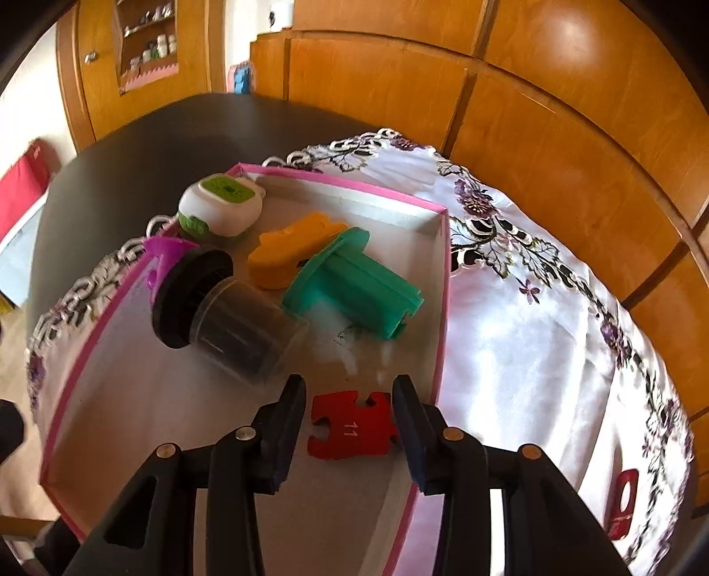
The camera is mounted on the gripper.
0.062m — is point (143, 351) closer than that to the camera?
no

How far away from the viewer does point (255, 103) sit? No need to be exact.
43cm or so.

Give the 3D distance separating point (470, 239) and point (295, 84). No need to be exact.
approx 50cm

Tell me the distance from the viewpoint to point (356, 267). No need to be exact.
Estimated at 14cm.

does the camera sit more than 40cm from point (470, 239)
no

